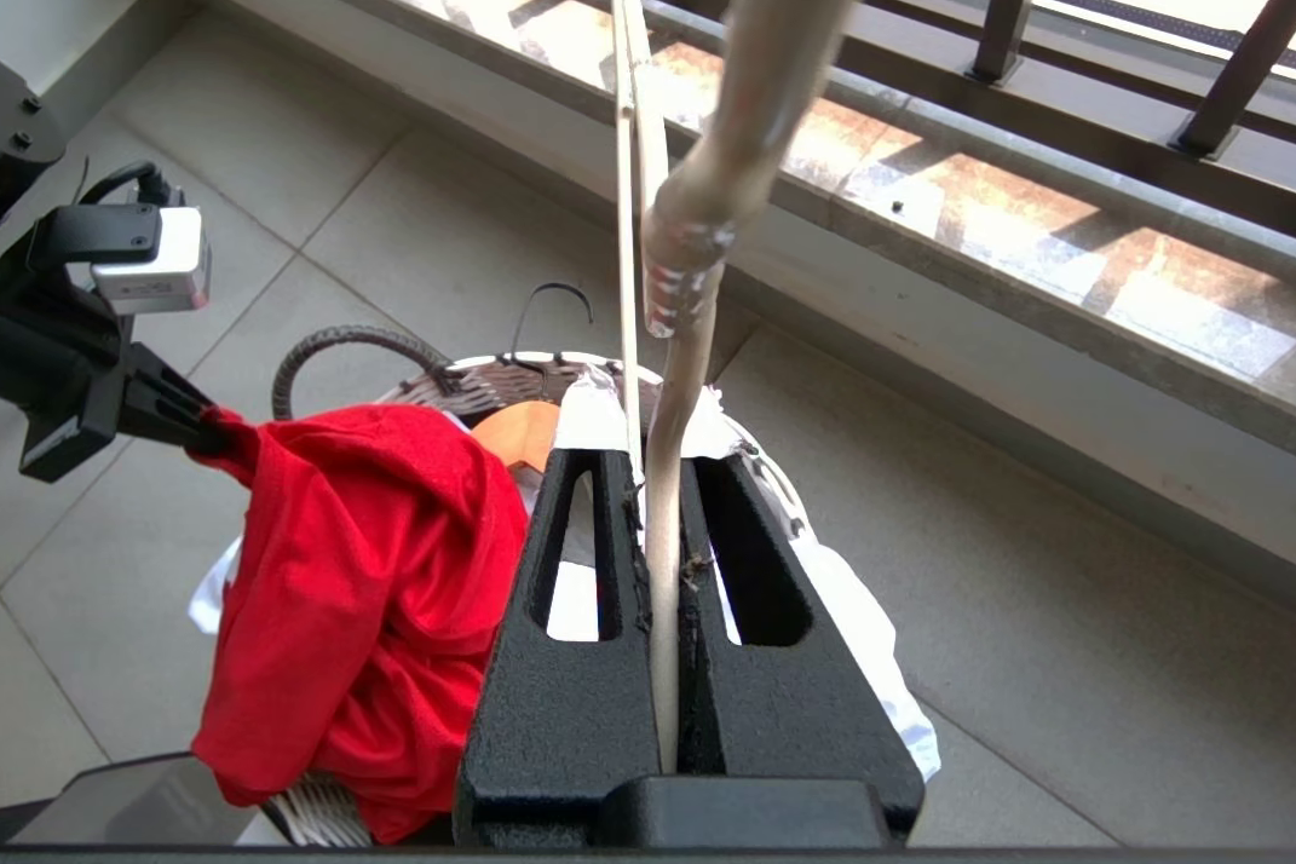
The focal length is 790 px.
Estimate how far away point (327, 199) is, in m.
1.09
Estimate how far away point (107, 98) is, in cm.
131.6
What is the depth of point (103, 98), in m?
1.31
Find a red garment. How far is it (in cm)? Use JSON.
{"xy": [362, 574], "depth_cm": 39.3}
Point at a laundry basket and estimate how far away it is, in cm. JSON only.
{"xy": [471, 382], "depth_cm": 54.2}
